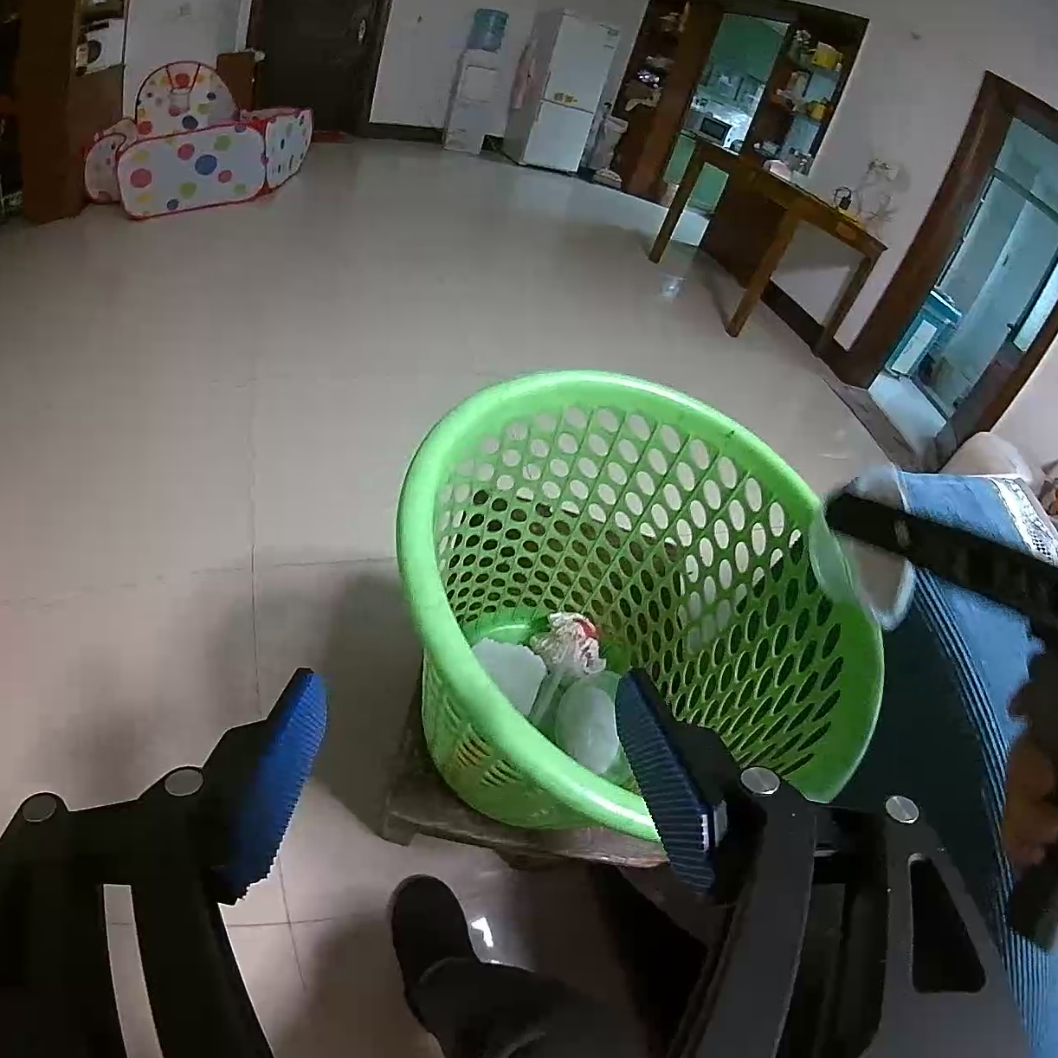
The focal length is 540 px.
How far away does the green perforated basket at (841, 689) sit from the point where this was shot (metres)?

0.223 m

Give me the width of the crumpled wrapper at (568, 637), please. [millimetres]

53 mm

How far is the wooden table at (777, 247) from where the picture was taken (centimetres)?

170.0 cm

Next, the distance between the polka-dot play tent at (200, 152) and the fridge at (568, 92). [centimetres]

281.6 cm

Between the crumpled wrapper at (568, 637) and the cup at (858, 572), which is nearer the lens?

The cup

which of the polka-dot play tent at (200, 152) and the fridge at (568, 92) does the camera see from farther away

The fridge

